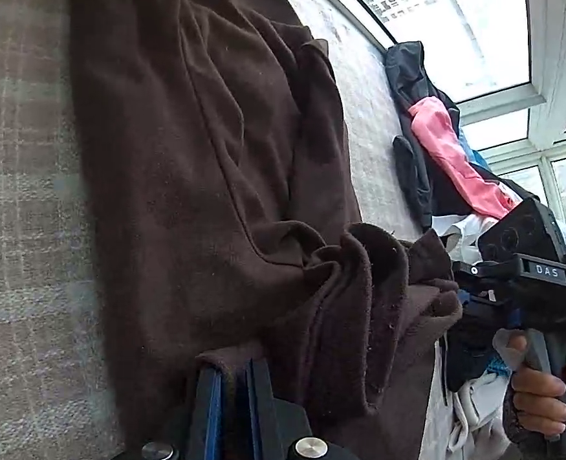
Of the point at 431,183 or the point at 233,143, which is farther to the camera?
the point at 431,183

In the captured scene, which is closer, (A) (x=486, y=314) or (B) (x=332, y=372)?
(B) (x=332, y=372)

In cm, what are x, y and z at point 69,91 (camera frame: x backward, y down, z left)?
(-14.7, -6.2, 8.9)

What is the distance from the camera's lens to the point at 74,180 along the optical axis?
14.2cm

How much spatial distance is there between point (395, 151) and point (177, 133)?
40.6 cm

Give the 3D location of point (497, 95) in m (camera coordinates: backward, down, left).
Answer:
(-1.007, -0.403, -0.637)

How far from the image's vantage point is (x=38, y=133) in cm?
13.2

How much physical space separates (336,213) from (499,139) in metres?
1.627

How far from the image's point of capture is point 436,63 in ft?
2.738

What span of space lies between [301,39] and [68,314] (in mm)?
265

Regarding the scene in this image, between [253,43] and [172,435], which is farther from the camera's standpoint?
[253,43]

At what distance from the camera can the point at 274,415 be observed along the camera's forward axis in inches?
3.78

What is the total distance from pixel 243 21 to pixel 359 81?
269mm

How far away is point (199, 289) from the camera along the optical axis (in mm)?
151

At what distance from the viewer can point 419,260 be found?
25.5 cm

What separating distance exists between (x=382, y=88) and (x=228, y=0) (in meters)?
0.393

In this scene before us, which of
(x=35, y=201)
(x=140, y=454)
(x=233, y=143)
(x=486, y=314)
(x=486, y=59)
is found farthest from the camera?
(x=486, y=59)

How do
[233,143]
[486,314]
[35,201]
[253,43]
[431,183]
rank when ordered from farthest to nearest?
[431,183], [486,314], [253,43], [233,143], [35,201]

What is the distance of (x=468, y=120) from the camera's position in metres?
1.091

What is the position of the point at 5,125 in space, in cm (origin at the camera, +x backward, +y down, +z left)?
(-12.0, -4.2, 10.2)

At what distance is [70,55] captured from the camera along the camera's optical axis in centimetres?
14.9

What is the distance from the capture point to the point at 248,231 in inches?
7.22

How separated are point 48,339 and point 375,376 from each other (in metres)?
0.125
